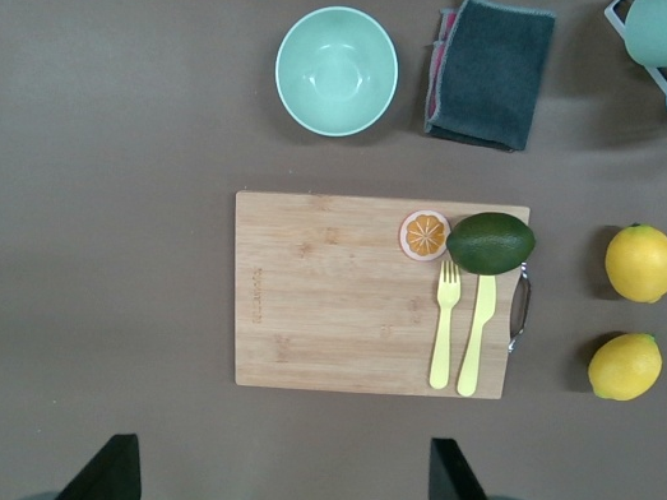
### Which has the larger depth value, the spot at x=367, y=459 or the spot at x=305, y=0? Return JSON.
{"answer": "spot at x=367, y=459"}

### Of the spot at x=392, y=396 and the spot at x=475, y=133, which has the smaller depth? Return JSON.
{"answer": "spot at x=475, y=133"}

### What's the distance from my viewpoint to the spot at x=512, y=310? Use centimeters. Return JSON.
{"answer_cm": 58.3}

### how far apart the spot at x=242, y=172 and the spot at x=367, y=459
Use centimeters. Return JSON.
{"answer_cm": 39.8}

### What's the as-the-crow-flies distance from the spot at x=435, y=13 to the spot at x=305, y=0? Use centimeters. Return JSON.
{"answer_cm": 13.7}

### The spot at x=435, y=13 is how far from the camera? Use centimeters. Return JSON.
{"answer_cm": 52.6}

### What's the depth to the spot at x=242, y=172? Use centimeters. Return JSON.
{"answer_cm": 56.1}

